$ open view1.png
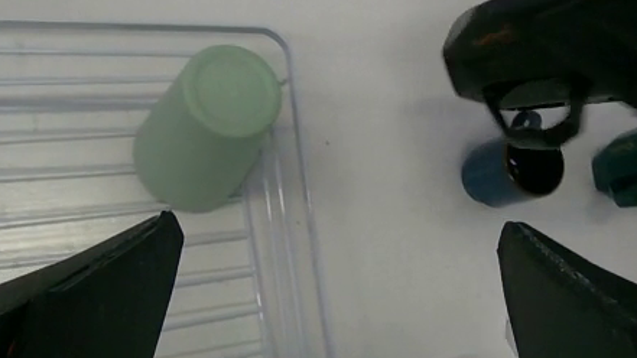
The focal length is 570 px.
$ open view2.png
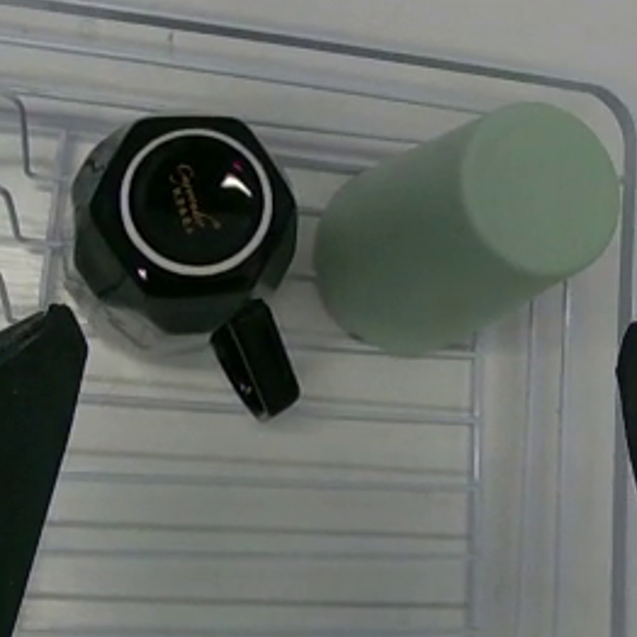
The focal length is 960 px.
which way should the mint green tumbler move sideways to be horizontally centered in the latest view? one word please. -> left
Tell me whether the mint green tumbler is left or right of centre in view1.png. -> left
